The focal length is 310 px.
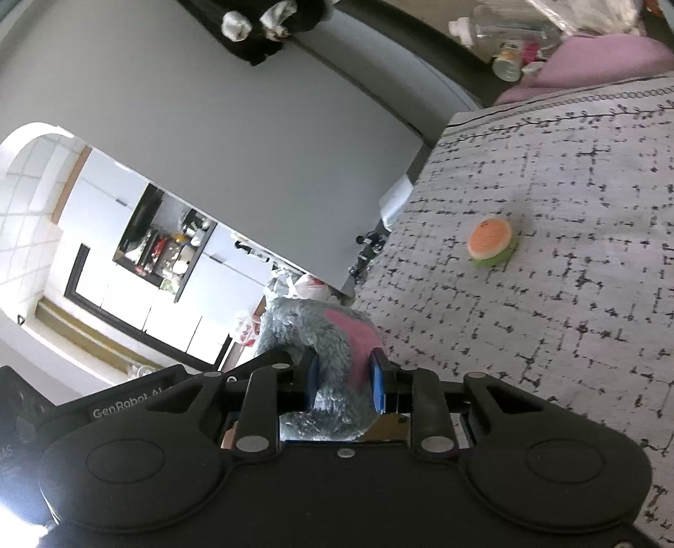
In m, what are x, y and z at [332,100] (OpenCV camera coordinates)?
(-0.067, -0.847, 1.339)

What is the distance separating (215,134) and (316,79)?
54.9cm

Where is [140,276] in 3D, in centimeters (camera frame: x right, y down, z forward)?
(-198.2, -1.7, 257.8)

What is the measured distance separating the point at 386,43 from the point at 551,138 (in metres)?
1.010

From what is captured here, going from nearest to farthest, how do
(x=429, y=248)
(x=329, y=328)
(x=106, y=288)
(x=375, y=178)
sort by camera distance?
(x=329, y=328)
(x=429, y=248)
(x=375, y=178)
(x=106, y=288)

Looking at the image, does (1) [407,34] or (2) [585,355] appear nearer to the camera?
(2) [585,355]

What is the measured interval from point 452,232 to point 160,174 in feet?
4.099

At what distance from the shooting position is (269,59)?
3.848ft

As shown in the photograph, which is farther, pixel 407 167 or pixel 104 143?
pixel 407 167

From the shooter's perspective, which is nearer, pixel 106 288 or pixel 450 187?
pixel 450 187

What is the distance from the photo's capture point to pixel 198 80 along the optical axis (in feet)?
3.517

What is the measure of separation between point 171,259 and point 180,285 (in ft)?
1.278

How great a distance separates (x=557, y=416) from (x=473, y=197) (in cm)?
39.5

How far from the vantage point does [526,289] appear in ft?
0.916

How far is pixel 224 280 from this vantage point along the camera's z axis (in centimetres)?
250.2

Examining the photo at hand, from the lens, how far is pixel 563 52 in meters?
0.309

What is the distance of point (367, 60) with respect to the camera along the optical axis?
3.742 feet

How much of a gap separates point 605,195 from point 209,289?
2.661m

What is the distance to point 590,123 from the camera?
9.96 inches

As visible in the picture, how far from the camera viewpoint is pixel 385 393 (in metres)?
0.094

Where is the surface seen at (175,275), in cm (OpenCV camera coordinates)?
(-145.4, -2.6, 241.3)

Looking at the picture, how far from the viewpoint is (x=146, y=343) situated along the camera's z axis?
8.861 ft

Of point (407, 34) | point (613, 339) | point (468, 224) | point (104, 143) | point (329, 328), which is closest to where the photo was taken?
point (329, 328)
